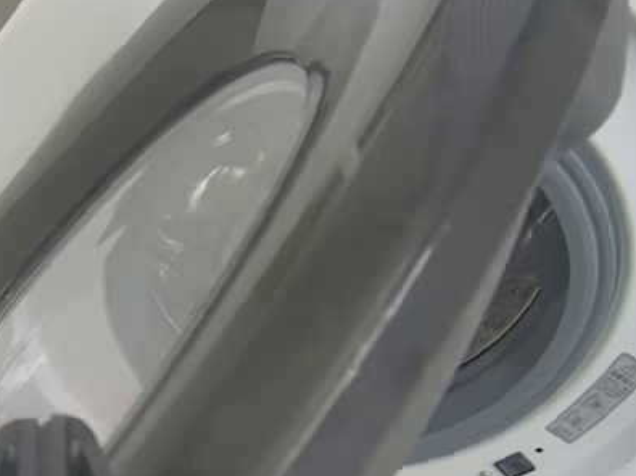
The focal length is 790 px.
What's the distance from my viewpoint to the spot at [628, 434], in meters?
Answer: 0.649 m.
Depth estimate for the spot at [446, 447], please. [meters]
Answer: 0.666 m.
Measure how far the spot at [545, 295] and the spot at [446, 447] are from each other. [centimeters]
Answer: 14.7 cm.
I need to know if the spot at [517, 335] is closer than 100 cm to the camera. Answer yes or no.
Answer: Yes.
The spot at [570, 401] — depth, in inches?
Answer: 25.3 in.
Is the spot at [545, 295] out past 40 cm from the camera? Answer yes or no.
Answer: Yes.
